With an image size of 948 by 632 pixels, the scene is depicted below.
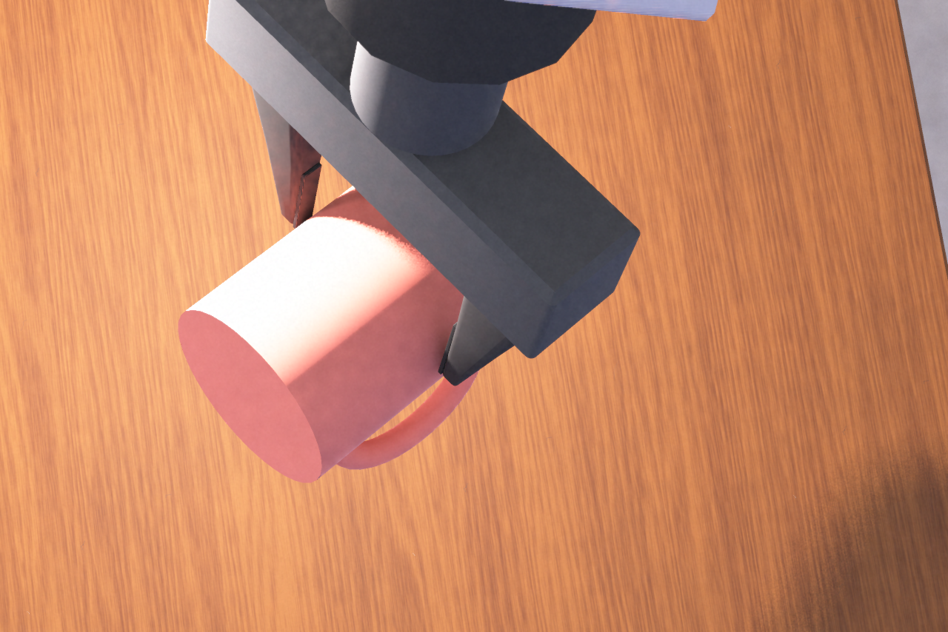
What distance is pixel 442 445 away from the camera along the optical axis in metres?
0.996

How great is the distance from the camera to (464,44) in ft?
1.759

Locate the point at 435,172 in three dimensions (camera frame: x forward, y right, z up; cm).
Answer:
(61.4, -1.1, 4.1)

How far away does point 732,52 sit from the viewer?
1028mm

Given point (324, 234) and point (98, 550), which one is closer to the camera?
point (324, 234)

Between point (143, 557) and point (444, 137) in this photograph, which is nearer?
point (444, 137)

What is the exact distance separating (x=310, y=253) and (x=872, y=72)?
1.355ft

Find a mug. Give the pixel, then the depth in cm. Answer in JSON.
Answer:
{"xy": [327, 344], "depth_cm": 69.0}

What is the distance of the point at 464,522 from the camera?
991mm

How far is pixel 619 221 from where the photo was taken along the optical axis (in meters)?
0.617

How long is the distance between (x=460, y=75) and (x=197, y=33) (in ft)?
1.645

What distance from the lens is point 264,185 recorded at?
3.333ft

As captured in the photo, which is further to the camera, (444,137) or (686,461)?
(686,461)

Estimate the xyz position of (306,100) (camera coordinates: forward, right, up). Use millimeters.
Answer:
(639, -50, 64)

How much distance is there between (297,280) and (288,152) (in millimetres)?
41

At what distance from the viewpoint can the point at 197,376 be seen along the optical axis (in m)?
0.739

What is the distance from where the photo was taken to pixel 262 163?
101.8 cm

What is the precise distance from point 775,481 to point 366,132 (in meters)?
0.429
